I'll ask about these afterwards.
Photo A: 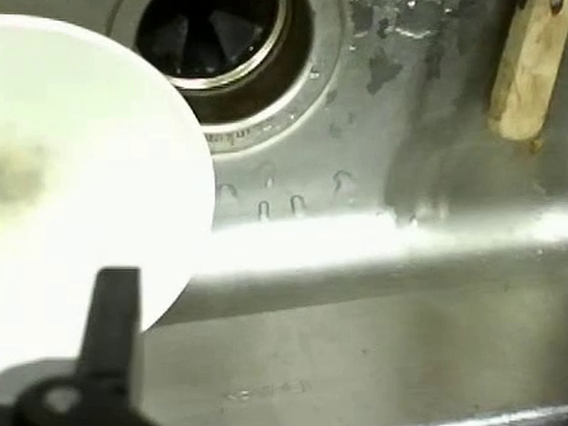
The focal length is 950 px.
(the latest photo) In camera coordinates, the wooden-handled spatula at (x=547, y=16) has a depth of 46.5 cm.
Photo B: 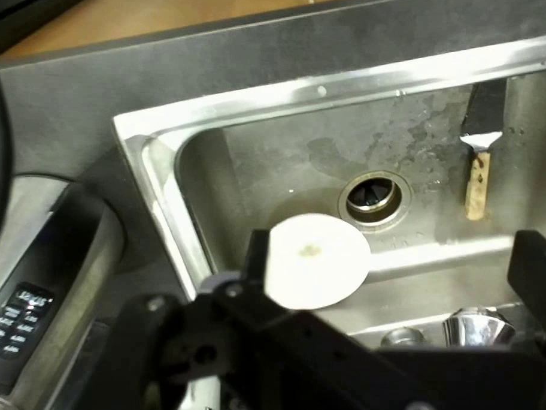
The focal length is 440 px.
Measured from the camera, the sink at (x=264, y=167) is 61.2 cm away.
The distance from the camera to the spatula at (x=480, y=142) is 59.9 cm.
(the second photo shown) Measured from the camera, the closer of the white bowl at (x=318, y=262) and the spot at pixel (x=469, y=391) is the spot at pixel (x=469, y=391).
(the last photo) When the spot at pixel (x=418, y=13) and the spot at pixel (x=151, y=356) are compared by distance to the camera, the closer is the spot at pixel (x=151, y=356).
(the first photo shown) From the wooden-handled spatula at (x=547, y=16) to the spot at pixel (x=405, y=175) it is 11.1 cm.
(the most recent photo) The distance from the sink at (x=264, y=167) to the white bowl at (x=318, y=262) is 17.5 cm.
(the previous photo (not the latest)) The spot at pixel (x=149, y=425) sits 10.9 cm from the camera.
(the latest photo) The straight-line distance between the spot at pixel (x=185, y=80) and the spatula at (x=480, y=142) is 42.1 cm.
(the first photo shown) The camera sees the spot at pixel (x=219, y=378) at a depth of 46.3 cm.
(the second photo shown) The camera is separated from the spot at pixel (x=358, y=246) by 62.1 cm.
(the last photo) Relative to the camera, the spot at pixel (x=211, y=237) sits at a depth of 55.6 cm.
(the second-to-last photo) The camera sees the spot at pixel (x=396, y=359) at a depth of 49.0 cm.
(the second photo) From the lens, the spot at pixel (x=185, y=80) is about 40.5 cm away.
